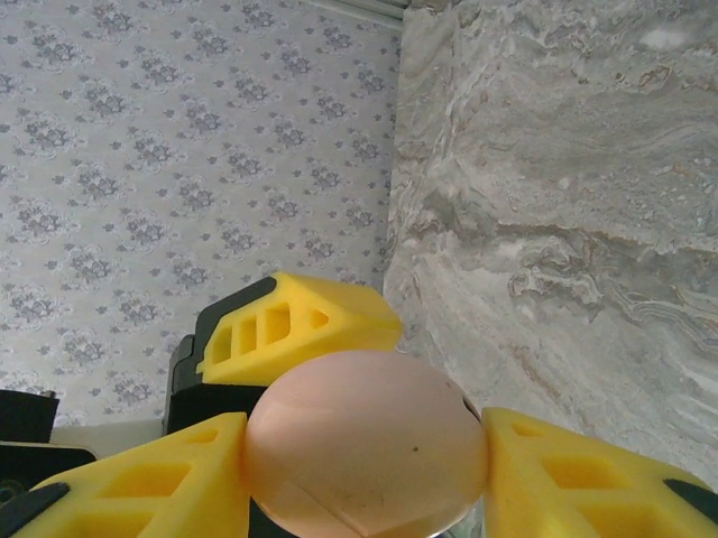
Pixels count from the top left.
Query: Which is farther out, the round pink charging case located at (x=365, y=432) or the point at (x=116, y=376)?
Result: The point at (x=116, y=376).
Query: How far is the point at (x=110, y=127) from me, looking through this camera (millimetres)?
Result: Around 594 mm.
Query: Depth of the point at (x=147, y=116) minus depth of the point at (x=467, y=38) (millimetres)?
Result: Around 96 mm.
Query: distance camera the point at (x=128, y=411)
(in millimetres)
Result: Around 614 mm.
